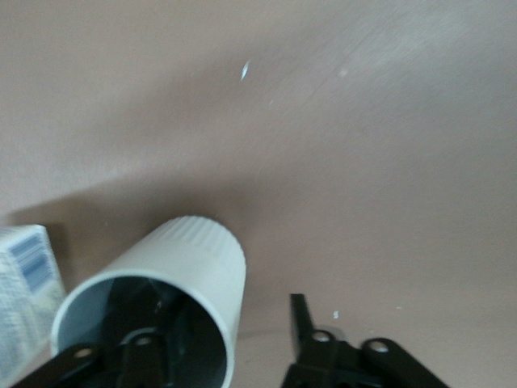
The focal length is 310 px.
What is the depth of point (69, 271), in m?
0.234
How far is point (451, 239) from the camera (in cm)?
21.8
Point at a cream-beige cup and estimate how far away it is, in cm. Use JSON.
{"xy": [189, 259], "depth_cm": 15.9}
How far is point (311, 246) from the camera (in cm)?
22.4
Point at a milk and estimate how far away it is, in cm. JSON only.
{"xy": [28, 300], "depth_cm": 19.2}
